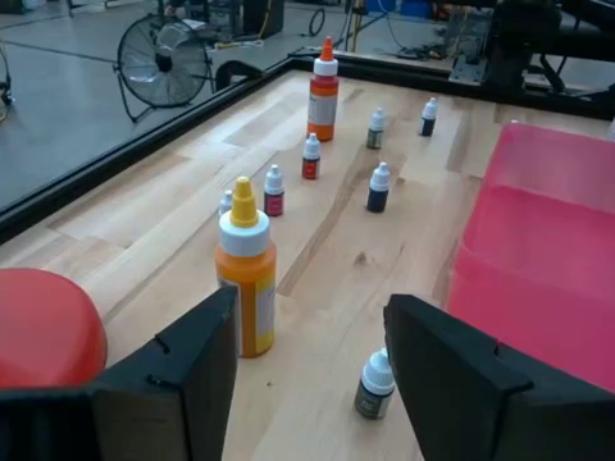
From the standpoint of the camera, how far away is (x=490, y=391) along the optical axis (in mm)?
62

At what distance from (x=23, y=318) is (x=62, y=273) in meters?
0.08

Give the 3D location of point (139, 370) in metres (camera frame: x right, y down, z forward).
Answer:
(-0.027, 0.022, 0.063)

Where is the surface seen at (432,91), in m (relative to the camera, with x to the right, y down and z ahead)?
(0.212, -0.237, 0.724)

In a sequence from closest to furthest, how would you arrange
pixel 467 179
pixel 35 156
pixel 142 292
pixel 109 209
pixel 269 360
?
pixel 269 360 → pixel 142 292 → pixel 109 209 → pixel 467 179 → pixel 35 156

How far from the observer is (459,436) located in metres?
0.07

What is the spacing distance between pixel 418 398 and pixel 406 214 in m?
0.34

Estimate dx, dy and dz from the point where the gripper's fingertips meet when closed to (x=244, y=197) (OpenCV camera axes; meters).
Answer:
(-0.036, -0.037, 0.104)

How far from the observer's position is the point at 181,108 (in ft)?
5.37

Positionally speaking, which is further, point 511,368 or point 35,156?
point 35,156

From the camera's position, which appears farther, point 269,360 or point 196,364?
point 269,360

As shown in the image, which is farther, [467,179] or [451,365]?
[467,179]

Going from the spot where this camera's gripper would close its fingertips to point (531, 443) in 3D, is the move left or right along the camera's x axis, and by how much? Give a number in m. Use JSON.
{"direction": "right", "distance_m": 0.026}

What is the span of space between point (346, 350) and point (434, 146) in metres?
0.36

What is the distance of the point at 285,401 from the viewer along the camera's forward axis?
0.25 meters

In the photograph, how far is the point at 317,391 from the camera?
0.26 metres

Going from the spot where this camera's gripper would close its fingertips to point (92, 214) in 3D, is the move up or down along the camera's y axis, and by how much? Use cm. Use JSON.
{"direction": "up", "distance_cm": 3.5}

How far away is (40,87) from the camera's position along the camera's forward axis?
2.24 metres

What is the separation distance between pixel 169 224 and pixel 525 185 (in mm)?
364

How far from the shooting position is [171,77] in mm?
1601

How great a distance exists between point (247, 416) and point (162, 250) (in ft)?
0.56

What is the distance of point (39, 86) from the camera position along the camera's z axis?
2.25 m

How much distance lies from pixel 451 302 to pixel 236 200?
0.605ft

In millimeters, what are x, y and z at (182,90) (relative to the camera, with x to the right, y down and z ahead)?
(-502, -562, 1631)

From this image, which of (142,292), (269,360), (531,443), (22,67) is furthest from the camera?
(22,67)

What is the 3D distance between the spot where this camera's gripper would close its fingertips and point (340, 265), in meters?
0.24

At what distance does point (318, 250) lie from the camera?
0.36 m
